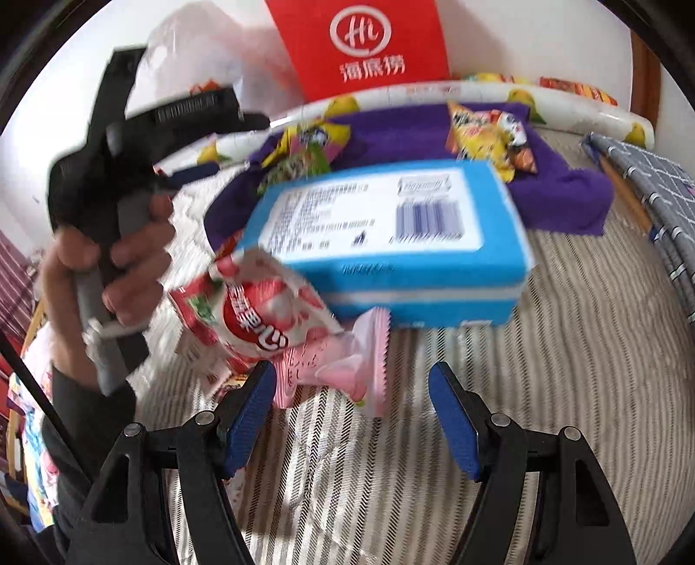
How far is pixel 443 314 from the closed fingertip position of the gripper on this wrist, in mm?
53

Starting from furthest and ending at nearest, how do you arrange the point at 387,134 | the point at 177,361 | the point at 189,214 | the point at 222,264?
the point at 189,214
the point at 387,134
the point at 177,361
the point at 222,264

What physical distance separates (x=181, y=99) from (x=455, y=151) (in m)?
0.225

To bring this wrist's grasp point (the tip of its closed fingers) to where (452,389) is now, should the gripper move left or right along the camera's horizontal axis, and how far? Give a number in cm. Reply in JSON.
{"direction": "right", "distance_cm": 3.3}

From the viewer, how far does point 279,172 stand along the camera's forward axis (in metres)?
0.203

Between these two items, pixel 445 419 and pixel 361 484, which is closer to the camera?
pixel 445 419

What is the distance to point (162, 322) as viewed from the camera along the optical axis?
0.217 meters

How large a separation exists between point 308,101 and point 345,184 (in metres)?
0.323

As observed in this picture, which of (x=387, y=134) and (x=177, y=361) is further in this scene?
(x=387, y=134)

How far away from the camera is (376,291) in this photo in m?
0.125

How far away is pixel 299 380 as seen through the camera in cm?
13.5

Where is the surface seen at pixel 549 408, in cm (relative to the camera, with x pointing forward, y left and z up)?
(10.3, -10.3, -5.9)

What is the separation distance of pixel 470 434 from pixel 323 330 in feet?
0.291

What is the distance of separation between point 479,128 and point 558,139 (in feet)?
0.723

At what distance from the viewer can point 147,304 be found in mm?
124

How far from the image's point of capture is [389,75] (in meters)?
0.287

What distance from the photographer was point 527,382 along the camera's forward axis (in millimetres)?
115

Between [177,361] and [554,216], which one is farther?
[177,361]

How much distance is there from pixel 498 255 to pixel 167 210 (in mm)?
189

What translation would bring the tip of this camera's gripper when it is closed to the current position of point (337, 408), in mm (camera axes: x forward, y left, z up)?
(8, 10, -25)

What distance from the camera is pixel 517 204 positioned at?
0.157 metres

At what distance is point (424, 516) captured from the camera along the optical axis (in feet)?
0.305

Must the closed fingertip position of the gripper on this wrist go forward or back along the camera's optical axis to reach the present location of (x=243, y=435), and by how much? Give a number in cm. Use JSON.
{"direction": "back", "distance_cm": 6.0}

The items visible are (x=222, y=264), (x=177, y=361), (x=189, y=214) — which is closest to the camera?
(x=222, y=264)

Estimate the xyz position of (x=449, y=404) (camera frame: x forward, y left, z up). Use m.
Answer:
(0.082, -0.033, -0.037)

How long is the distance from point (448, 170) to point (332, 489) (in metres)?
0.185

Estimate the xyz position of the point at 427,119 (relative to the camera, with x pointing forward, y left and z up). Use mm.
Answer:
(279, -95, 224)
